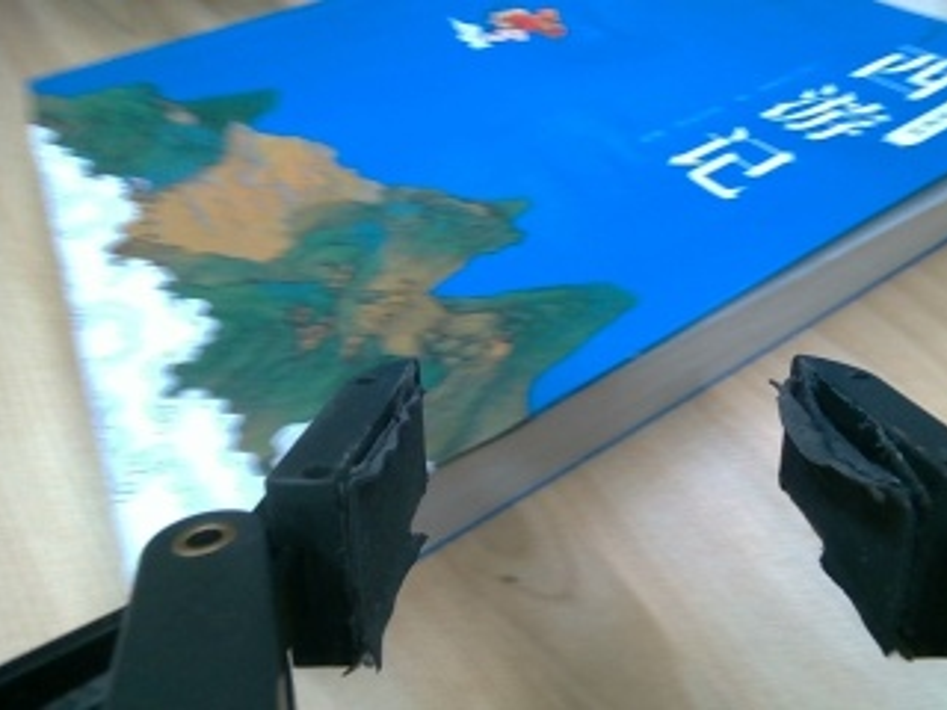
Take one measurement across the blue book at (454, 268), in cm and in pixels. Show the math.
Actual size ≈ 21.6 cm
Edge pixels: (65, 283), (928, 250)
Apparent size = √((928 − 65)² + (283 − 250)²) = 864 px
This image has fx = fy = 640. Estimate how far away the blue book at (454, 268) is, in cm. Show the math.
Depth = focal length × actual size ÷ apparent size = 640 × 21.6 ÷ 864 = 16.0 cm
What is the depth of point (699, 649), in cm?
13.0
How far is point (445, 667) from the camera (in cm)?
12.7
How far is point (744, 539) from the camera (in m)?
0.143
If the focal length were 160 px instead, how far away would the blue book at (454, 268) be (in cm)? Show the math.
Depth = focal length × actual size ÷ apparent size = 160 × 21.6 ÷ 864 = 4.0 cm
